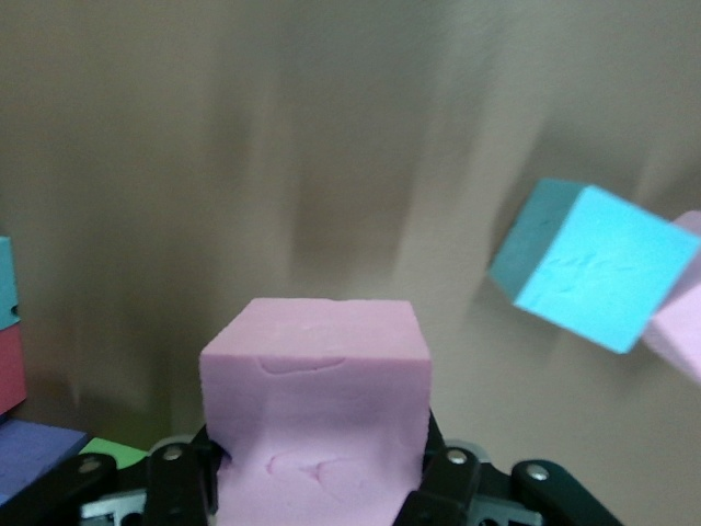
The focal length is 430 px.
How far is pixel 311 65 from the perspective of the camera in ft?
0.763

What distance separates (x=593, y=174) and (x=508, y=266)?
7.3 centimetres

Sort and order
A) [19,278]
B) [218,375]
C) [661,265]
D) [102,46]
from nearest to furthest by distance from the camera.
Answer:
[218,375] < [661,265] < [102,46] < [19,278]

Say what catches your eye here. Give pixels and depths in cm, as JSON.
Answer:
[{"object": "pink block", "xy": [315, 411], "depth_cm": 11.5}]

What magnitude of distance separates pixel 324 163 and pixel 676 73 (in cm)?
19.2

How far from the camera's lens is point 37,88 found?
246 mm

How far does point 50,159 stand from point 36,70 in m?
0.050

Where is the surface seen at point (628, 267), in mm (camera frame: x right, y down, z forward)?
(124, 0, 191)

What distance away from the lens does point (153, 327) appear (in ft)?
0.921

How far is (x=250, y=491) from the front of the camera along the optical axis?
0.120 m

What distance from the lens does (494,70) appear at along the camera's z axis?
0.744ft

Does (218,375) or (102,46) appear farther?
(102,46)

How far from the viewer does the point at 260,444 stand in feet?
0.386

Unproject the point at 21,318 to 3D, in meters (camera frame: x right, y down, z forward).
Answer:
(-0.227, 0.035, 0.287)

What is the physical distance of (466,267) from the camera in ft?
0.838

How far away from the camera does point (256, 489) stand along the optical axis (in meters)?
0.120

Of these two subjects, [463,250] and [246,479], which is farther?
[463,250]

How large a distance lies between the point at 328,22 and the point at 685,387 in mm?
306
